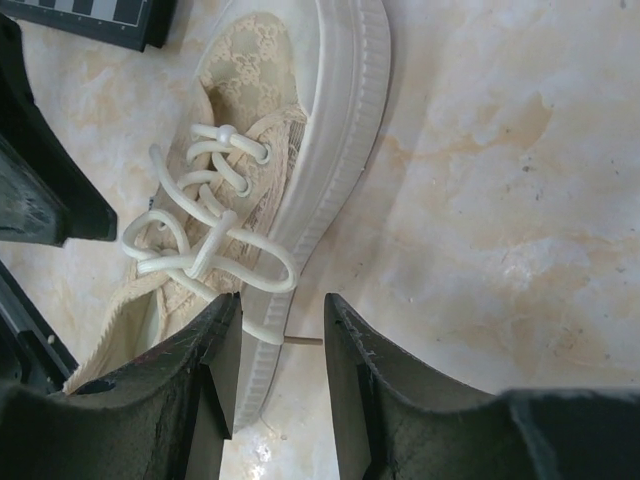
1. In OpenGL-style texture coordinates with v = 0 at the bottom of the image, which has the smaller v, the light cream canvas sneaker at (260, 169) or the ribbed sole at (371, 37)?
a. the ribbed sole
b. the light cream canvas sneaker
b
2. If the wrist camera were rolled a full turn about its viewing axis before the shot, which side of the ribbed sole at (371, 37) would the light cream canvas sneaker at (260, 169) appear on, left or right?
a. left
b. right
a
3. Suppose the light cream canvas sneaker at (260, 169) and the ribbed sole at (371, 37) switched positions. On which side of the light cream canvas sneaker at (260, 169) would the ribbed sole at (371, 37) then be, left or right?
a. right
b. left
b
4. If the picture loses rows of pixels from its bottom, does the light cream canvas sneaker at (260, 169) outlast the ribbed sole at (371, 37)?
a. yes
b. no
b
